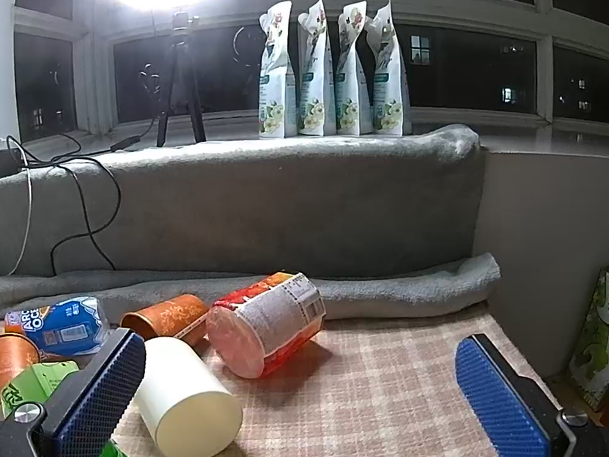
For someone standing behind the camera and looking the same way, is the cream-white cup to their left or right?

left

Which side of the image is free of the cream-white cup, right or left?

right

